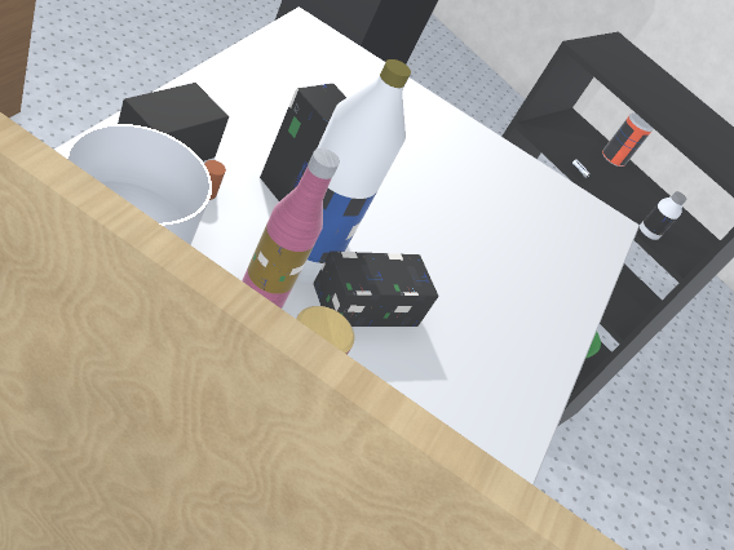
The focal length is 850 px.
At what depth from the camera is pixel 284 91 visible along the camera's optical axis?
4.521ft

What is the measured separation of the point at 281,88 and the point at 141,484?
1.011 m

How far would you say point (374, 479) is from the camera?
37.0 cm

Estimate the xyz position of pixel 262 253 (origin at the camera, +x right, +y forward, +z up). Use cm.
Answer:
(-12.0, 98.1, 2.5)

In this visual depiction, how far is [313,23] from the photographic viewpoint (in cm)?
155.9

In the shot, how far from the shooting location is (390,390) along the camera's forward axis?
36.3 centimetres

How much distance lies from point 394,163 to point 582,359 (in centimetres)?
41.8

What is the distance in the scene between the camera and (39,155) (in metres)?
0.374

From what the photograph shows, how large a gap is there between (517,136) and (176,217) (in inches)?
50.44

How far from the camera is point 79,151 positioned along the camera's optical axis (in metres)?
0.997

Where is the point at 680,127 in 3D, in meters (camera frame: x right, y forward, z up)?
(0.677, 1.887, 0.320)

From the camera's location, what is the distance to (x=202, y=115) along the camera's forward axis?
112.6 cm

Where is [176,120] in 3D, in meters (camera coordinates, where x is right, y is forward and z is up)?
(-0.248, 1.098, 0.201)

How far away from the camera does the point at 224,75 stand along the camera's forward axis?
4.402ft

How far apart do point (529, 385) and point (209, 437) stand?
0.788 metres

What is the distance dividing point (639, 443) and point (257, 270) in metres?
1.872

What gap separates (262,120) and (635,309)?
4.064 ft

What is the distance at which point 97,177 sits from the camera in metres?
1.063
